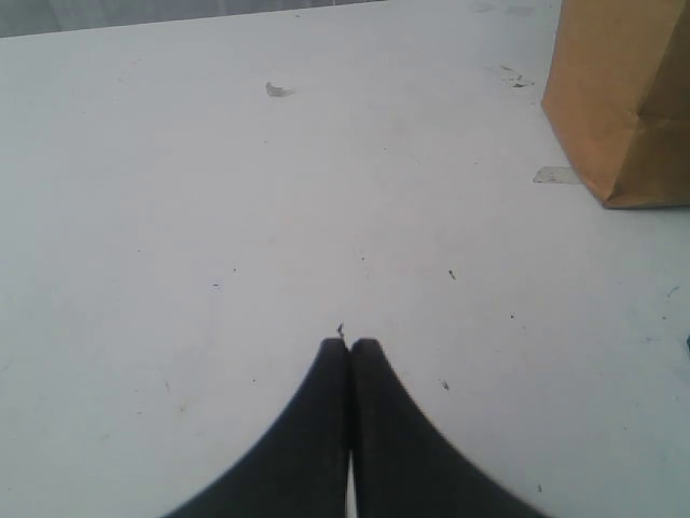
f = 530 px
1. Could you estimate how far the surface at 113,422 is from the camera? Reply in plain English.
Approximately 25.5 cm.
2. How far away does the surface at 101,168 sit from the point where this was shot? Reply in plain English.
Roughly 41.6 cm.
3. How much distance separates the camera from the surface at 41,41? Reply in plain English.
The camera is 61.7 cm from the surface at 41,41.
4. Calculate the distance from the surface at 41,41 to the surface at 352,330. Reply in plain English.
Roughly 55.4 cm.
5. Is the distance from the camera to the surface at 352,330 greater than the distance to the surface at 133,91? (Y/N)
N
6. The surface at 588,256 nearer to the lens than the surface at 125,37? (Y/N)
Y
